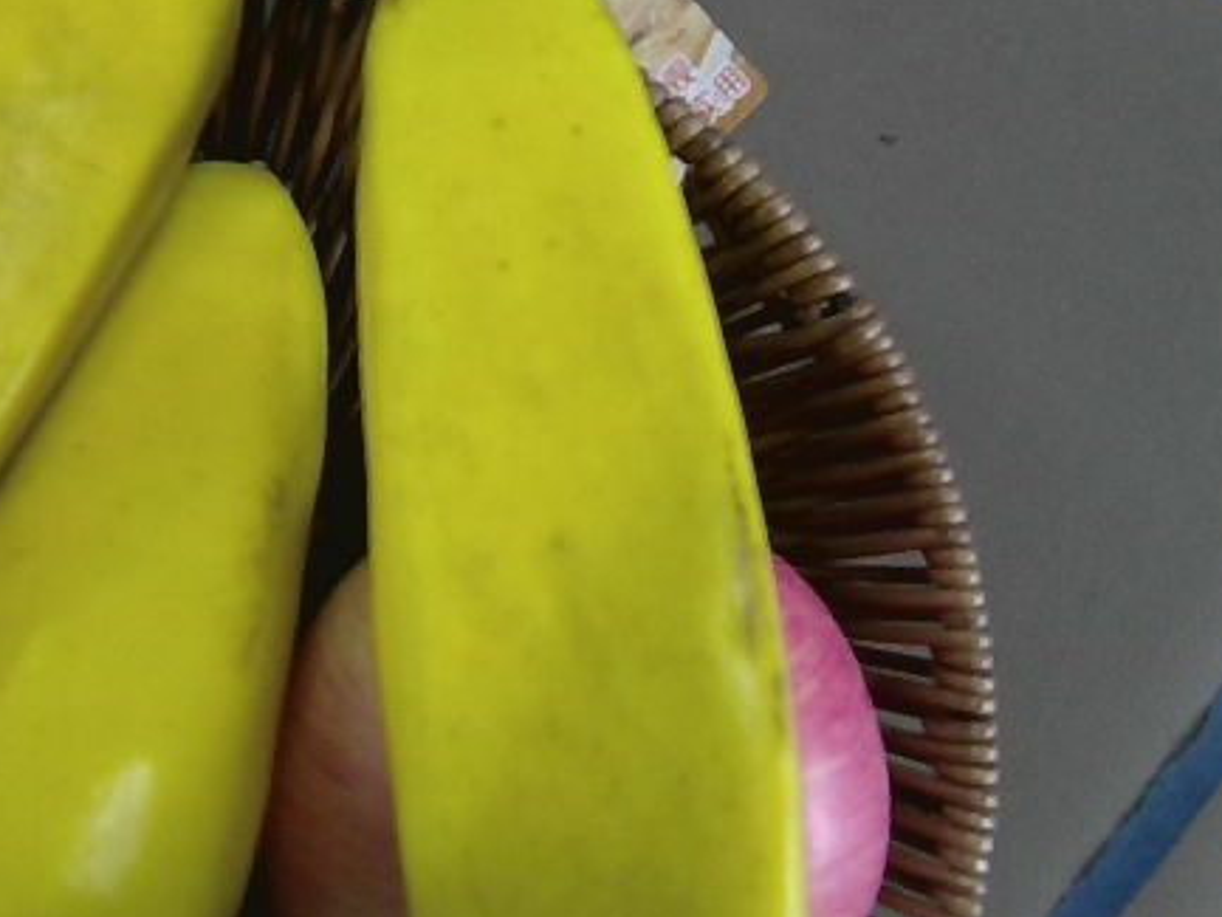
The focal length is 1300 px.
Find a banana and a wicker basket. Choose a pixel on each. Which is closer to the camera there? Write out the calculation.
Banana: pixel (574, 616), depth ≈ 11.3 cm
Wicker basket: pixel (856, 483), depth ≈ 19.1 cm
Comparison: 11.3 < 19.1
Closer: banana
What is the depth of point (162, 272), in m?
0.156
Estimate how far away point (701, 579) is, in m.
0.113
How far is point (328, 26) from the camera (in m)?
0.187
